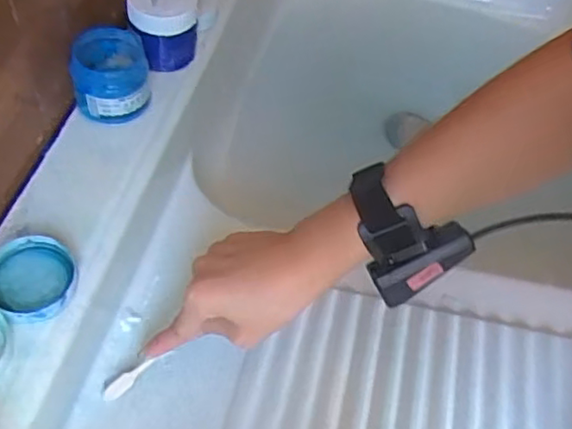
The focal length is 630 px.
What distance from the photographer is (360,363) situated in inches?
18.64

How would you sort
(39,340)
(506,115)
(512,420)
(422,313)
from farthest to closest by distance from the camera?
1. (422,313)
2. (512,420)
3. (39,340)
4. (506,115)

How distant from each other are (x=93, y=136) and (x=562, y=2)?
0.728m

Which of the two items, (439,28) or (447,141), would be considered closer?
(447,141)

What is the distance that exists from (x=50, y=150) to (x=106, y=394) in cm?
18.5

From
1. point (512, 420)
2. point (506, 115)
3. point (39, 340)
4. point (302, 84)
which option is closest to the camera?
point (506, 115)

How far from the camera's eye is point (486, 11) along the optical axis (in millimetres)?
923

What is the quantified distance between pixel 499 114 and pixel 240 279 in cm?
18.9

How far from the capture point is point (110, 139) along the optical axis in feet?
1.634

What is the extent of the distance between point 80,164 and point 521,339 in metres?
0.359

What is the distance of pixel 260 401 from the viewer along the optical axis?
460 millimetres

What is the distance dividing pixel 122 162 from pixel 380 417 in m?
0.270

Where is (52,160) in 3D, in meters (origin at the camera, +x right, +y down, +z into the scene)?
(-0.175, -0.041, 0.469)

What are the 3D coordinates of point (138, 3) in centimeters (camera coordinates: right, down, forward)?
(-11.9, -17.1, 50.2)

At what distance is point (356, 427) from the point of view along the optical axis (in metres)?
0.444

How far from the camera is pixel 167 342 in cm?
44.8

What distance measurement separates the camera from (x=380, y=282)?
0.424 m

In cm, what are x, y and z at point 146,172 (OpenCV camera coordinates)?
(-11.2, -3.4, 50.3)

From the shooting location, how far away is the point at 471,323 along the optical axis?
0.495 metres

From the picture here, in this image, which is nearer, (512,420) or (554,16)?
(512,420)

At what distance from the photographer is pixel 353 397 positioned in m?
0.458

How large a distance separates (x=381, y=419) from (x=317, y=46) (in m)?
0.581

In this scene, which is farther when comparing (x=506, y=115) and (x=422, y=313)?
(x=422, y=313)
